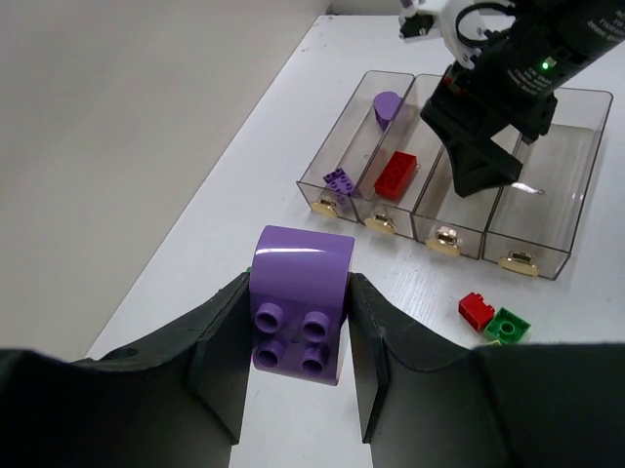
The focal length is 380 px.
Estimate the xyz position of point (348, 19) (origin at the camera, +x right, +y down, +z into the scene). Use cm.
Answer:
(6.6, -44.0, 76.0)

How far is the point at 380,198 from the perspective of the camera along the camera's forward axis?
526 mm

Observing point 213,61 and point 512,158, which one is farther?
point 213,61

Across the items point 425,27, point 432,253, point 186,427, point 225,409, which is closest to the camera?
point 186,427

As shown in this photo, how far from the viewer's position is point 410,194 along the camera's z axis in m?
0.517

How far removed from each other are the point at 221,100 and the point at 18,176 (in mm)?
321

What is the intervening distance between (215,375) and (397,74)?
55.9cm

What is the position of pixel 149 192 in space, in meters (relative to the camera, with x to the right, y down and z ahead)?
(-0.245, -0.070, 0.563)

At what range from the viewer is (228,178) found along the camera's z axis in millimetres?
636

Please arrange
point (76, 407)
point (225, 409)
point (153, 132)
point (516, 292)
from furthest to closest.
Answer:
1. point (153, 132)
2. point (516, 292)
3. point (225, 409)
4. point (76, 407)

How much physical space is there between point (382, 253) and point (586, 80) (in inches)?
14.84

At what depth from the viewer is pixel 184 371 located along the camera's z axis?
0.067 metres

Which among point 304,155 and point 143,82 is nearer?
point 143,82

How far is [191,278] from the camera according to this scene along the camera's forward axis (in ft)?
1.826

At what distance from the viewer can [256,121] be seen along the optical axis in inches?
27.08

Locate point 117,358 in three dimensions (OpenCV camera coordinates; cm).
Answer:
(-3.7, 2.2, 7.0)

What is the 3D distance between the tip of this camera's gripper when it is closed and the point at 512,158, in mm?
260

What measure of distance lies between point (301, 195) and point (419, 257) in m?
0.202

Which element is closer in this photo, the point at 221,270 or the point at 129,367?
the point at 129,367

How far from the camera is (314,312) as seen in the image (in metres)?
0.122

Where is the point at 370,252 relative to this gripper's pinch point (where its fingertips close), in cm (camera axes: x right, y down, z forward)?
(7.7, 0.0, 34.5)

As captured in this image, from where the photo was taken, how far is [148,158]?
54.6cm

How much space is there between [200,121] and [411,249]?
15.19 inches

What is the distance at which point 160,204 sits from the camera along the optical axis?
1.921 feet

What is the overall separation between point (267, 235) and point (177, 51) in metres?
0.519

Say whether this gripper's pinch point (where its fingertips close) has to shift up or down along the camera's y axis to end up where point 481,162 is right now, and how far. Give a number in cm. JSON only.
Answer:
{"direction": "up", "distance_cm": 8.4}

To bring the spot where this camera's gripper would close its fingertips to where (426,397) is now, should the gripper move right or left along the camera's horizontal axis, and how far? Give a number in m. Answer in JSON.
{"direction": "right", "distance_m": 0.020}
